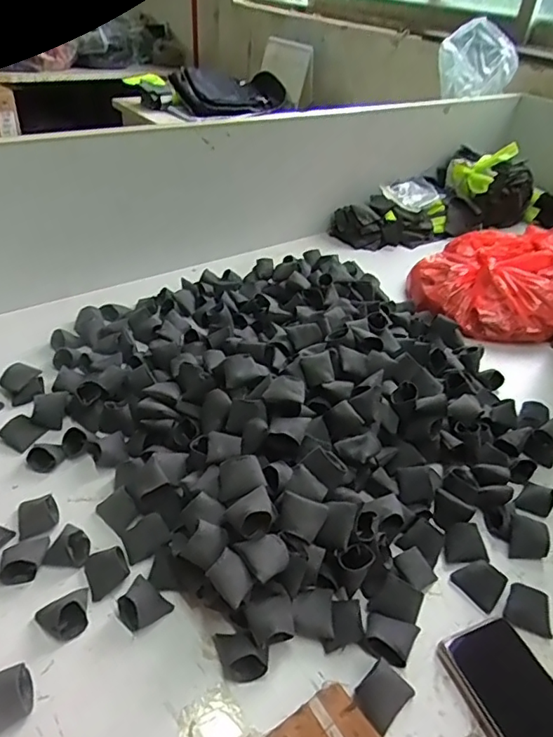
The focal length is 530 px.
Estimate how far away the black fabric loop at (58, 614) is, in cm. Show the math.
Opposite edges: (34, 619), (88, 592)
Real size ≈ 5.0 cm
Apparent size = √((88 - 34)² + (619 - 592)²) = 60 px
Depth = focal length × real size / apparent size = 530 × 5.0 / 60 = 44.2 cm
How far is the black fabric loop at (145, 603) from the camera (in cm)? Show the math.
Opposite edges: (136, 577), (171, 612)
Real size ≈ 4.3 cm
Apparent size = √((171 - 136)² + (612 - 577)²) = 49 px
Depth = focal length × real size / apparent size = 530 × 4.3 / 49 = 46.5 cm
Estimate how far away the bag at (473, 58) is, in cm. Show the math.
Opposite edges: (478, 17), (478, 97)
Real size ≈ 18.1 cm
Apparent size = 97 - 17 = 80 px
Depth = focal length × real size / apparent size = 530 × 18.1 / 80 = 119.9 cm
